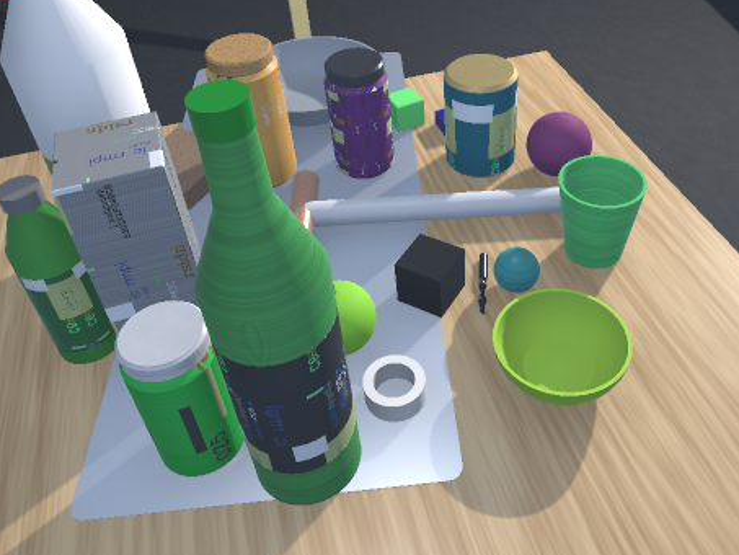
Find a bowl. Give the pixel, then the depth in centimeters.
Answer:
[561, 346], 59.4 centimeters

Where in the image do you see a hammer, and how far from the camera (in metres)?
(415, 204), 0.705 metres

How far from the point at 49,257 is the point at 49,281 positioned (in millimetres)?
22

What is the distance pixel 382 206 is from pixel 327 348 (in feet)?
0.962

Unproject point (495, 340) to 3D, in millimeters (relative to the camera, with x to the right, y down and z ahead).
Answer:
(95, 47, 562)

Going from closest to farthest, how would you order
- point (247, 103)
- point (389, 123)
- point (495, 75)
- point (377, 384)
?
point (247, 103), point (377, 384), point (495, 75), point (389, 123)

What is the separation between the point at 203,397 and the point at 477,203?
12.92 inches

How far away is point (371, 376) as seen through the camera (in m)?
0.574

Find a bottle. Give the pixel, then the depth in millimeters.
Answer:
[54, 273], 566 millimeters

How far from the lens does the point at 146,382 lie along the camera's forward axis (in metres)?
0.478

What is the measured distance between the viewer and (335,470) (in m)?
0.513

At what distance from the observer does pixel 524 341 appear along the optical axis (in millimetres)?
596

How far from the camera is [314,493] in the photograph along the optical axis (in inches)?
20.42

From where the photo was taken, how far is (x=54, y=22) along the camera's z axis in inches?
19.95

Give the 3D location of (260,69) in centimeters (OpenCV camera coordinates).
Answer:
(-10.3, -19.6, 68.6)

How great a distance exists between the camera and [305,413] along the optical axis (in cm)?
45.8

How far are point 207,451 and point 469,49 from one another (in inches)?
100.12

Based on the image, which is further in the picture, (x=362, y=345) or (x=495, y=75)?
(x=495, y=75)

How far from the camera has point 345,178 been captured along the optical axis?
783 mm
